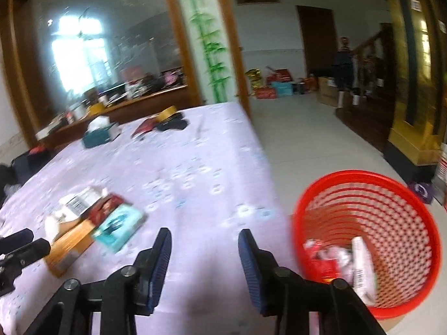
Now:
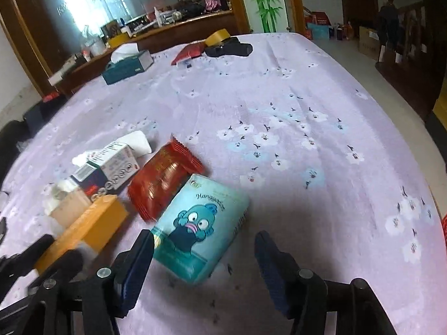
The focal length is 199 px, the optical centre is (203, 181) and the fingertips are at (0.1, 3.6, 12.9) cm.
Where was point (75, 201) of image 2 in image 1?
[70, 219]
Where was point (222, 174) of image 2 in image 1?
[138, 206]
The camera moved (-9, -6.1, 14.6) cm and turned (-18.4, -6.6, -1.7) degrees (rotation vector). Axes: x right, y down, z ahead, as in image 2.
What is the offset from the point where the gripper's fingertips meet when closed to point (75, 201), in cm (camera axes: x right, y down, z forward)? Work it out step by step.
Same point in image 1: (70, 219)
Lens distortion: too large to triangulate
Estimated depth ≈ 16.4 cm
Right of the camera ≈ -12.5 cm
Down from the camera ≈ 1.9 cm
From the fingertips = (right, down, depth) - fingertips = (-12.5, 1.9, 16.4) - (0.1, 3.6, 12.9) = (-12.6, -1.7, 3.5) cm
Between the fingers? no
